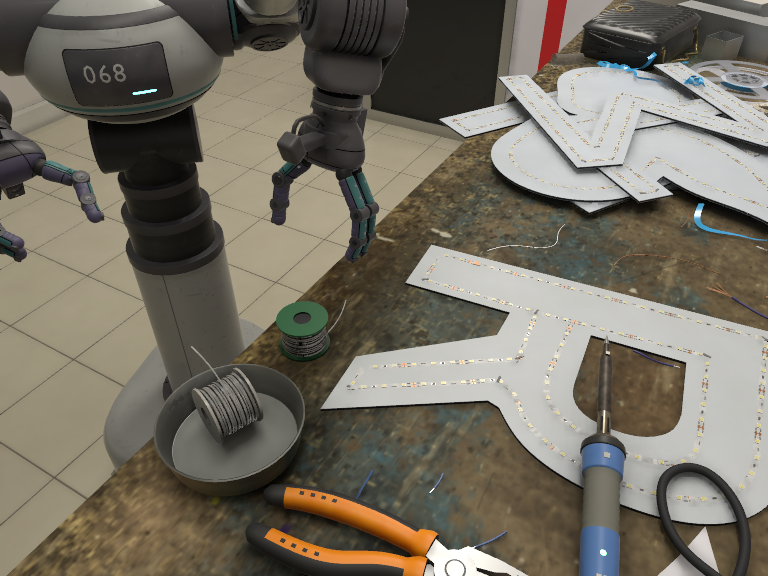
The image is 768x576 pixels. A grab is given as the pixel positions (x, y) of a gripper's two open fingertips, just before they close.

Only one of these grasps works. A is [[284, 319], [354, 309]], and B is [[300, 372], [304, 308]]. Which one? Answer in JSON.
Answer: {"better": "B", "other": "slips"}

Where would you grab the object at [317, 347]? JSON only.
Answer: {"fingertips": [[267, 342], [340, 333]]}

